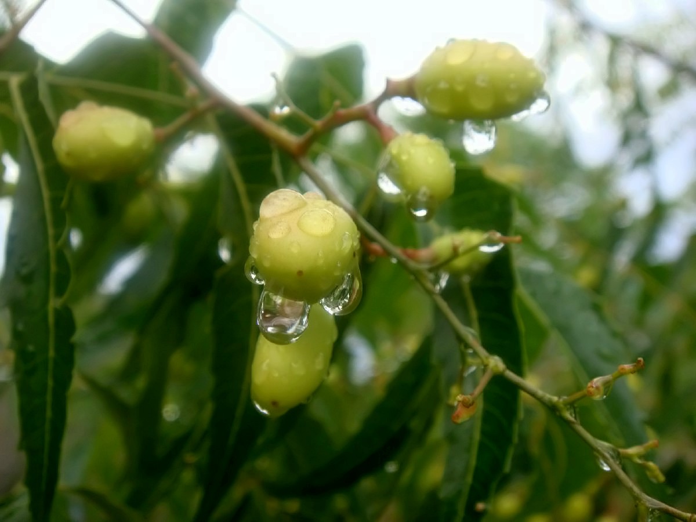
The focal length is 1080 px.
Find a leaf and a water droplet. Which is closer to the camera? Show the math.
Leaf: at (587, 345), depth ≈ 16.5 cm
Water droplet: at (281, 318), depth ≈ 11.3 cm
Comparison: 11.3 < 16.5
Closer to the camera: water droplet
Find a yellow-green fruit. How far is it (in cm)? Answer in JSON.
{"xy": [478, 80], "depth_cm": 12.9}
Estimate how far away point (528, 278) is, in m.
0.175
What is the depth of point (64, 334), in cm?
13.5
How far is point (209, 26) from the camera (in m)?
0.185
